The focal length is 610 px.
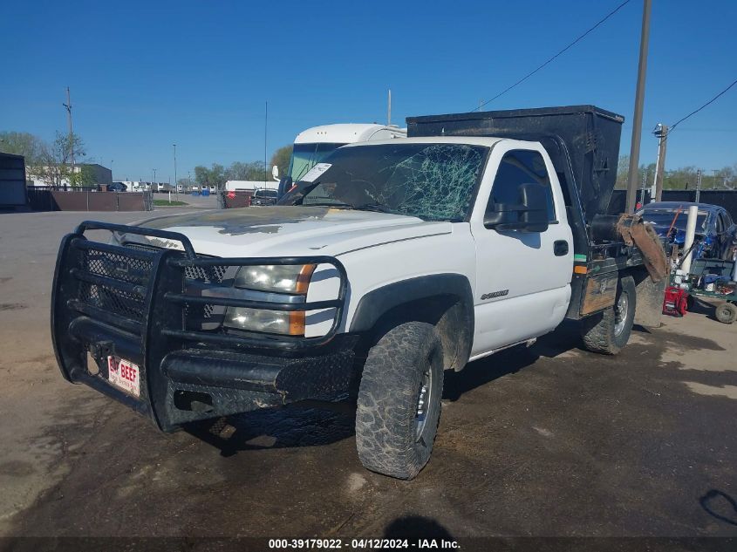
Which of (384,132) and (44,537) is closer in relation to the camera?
(44,537)

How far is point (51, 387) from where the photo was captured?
5098 mm

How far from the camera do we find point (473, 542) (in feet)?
10.1

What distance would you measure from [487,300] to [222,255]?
1897 millimetres

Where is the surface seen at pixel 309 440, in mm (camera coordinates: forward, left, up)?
(4266, 412, -1146)

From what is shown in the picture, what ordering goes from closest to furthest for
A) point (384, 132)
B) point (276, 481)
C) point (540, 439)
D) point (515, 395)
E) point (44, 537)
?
point (44, 537), point (276, 481), point (540, 439), point (515, 395), point (384, 132)

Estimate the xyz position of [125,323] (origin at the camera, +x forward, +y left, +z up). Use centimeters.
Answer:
(322, 128, -25)

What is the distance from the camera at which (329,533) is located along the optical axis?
3.11m

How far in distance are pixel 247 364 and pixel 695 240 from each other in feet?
31.1

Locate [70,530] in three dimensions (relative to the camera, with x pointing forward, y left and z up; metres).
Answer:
(3.07, 1.49, -1.28)

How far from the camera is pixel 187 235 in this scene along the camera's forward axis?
347 centimetres

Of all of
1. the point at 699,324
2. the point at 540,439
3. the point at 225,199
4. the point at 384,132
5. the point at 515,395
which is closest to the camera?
the point at 540,439

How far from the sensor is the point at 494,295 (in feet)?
14.0

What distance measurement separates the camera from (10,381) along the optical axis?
5203mm

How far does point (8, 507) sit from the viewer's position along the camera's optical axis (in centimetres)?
326

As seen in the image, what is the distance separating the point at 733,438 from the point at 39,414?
5.13 metres

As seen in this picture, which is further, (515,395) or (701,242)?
(701,242)

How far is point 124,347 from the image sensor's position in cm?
318

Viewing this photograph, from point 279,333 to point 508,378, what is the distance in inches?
134

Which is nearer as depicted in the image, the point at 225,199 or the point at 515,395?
the point at 515,395

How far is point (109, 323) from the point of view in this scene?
11.1 ft

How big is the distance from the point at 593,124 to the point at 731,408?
2.81m

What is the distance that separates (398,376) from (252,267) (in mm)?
990
